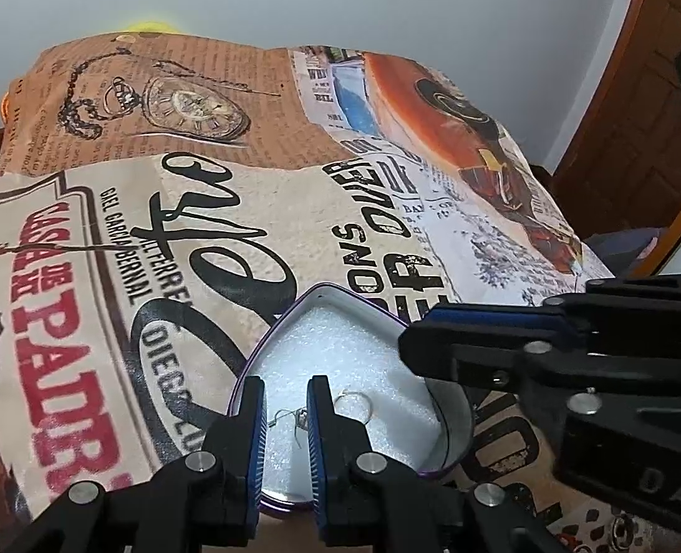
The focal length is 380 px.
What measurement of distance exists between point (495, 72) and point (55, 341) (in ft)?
6.005

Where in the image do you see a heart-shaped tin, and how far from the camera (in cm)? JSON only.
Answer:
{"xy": [460, 421], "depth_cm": 14.8}

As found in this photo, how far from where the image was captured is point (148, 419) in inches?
5.72

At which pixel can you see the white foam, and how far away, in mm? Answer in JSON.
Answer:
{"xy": [338, 346], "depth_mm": 168}

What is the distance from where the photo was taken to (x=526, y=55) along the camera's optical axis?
141.4 cm

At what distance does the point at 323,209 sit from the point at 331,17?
1178mm

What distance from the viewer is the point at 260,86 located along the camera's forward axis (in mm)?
509

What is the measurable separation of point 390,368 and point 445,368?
0.056 metres

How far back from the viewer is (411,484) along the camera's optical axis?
70mm

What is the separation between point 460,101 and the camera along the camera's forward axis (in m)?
0.618

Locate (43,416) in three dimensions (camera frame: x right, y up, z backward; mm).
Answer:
(-125, -59, -119)

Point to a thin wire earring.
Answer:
[298,421]

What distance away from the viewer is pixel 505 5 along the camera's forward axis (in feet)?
3.911

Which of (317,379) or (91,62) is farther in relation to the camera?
(91,62)

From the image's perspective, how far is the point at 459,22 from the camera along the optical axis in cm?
122.6

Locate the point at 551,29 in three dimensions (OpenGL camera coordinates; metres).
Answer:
(1.034, 1.149, -1.321)

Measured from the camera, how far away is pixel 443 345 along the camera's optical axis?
0.115 meters

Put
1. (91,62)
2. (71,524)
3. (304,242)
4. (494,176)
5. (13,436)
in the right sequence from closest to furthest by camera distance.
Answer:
(71,524)
(13,436)
(304,242)
(91,62)
(494,176)

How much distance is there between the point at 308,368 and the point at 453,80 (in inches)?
64.39

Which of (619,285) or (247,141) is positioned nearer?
(619,285)
